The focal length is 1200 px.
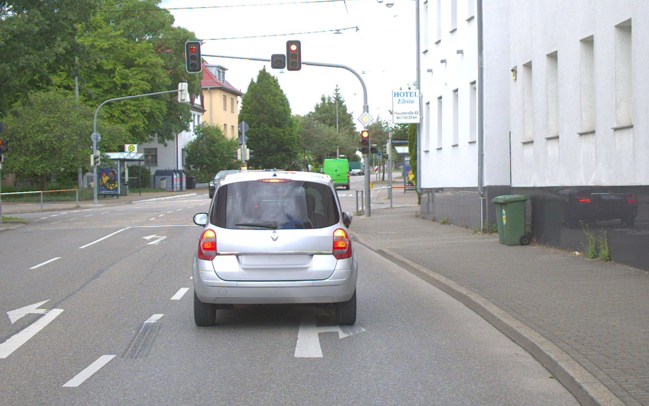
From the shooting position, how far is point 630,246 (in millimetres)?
17377

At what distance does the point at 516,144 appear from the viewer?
27.1 metres

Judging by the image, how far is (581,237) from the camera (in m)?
19.6

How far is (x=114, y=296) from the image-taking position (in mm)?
15528

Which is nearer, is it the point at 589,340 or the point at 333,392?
the point at 333,392

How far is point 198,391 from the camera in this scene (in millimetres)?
8584

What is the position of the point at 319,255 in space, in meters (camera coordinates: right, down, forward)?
(-0.05, 0.49, 11.49)

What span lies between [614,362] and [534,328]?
209 centimetres

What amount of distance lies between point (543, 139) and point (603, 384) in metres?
15.1

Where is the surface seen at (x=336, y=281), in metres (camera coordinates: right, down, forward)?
(0.11, 0.74, 11.47)

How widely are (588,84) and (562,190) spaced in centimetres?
244

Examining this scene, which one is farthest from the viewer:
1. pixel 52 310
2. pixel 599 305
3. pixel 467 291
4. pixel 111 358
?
pixel 467 291

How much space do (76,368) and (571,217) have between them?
12.6 m

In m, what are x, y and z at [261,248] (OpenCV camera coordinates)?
(-0.60, 0.43, 11.44)

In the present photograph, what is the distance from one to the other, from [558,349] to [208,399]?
323 cm

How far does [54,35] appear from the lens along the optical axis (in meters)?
45.1

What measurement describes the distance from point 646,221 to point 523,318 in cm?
527

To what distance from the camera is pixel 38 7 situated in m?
43.4

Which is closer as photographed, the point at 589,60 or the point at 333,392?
the point at 333,392

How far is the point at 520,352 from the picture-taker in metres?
10.6

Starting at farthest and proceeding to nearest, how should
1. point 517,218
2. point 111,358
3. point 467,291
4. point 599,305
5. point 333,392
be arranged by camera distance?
point 517,218 > point 467,291 > point 599,305 > point 111,358 > point 333,392

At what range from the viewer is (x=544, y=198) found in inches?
892

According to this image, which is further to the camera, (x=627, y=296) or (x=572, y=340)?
(x=627, y=296)
